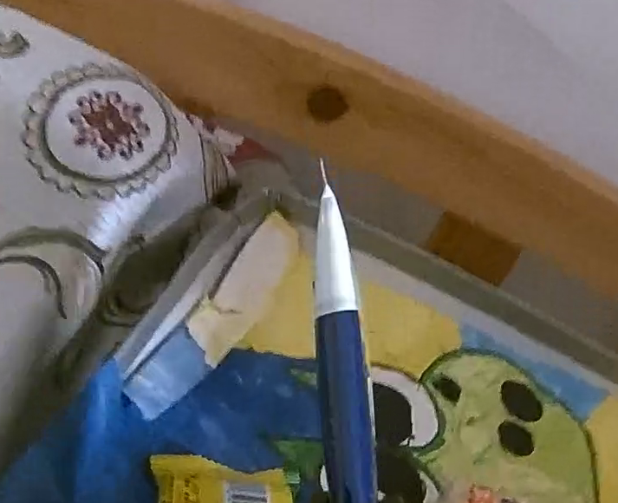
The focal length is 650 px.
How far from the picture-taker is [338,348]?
0.438 ft

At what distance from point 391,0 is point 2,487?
0.318 m

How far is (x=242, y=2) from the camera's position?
0.369 m

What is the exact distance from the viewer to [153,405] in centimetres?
22.6

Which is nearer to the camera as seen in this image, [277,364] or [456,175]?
[277,364]

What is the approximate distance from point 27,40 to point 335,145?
162 mm

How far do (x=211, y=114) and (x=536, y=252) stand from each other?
18.9 centimetres

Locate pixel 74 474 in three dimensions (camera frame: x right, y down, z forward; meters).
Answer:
(-0.078, 0.070, 0.190)

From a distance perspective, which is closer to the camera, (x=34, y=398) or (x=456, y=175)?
(x=34, y=398)

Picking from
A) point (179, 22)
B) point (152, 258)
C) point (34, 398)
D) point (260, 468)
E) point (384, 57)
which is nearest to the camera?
point (34, 398)

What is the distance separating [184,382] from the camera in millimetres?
243

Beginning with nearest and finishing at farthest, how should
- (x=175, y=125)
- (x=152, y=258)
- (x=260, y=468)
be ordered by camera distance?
(x=260, y=468) < (x=152, y=258) < (x=175, y=125)

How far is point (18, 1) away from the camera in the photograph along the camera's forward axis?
1.026ft

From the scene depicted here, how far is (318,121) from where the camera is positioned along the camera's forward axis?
0.328 metres

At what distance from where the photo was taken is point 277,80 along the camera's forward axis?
322mm

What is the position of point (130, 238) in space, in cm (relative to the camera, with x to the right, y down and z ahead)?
(-7.1, -0.6, 25.0)

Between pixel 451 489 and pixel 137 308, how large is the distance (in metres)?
0.151

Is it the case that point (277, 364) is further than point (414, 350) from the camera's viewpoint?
No

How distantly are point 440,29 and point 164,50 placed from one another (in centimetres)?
15.7

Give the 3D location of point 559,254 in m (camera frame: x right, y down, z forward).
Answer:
(0.137, -0.001, 0.335)

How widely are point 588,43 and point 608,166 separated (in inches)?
3.14

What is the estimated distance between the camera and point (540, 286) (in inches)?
13.50

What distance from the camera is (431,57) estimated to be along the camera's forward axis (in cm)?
36.6
